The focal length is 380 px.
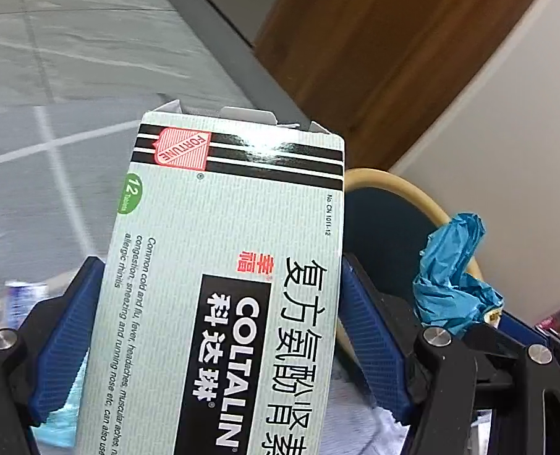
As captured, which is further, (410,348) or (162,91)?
(162,91)

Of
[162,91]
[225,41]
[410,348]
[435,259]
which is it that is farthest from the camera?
[225,41]

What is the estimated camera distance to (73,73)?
0.629 m

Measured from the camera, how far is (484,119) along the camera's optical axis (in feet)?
1.361

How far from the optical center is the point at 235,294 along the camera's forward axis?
108mm

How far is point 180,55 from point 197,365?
885 millimetres

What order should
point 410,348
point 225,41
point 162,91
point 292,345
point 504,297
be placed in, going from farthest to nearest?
point 225,41
point 162,91
point 504,297
point 292,345
point 410,348

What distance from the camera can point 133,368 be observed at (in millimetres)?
99

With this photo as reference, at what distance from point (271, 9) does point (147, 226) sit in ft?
2.472

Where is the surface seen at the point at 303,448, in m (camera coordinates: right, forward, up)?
(0.009, 0.099, -0.066)

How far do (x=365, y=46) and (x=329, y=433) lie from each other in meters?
0.589

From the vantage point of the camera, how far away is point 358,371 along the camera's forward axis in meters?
0.317

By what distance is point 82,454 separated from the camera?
0.090 m

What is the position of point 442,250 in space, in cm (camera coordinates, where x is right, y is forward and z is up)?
(8.8, 19.4, -1.4)

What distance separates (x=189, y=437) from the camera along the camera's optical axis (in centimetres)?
9.6

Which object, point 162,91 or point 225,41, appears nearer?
point 162,91

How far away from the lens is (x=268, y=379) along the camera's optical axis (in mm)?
103

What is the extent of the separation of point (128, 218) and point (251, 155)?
0.144 feet

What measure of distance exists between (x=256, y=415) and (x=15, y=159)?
280 mm

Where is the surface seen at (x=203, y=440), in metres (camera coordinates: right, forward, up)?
(-0.019, 0.096, -0.062)

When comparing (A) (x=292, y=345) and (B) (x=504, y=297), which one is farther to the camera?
(B) (x=504, y=297)

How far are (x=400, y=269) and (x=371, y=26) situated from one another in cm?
40.3

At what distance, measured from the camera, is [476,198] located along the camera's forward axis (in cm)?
45.3
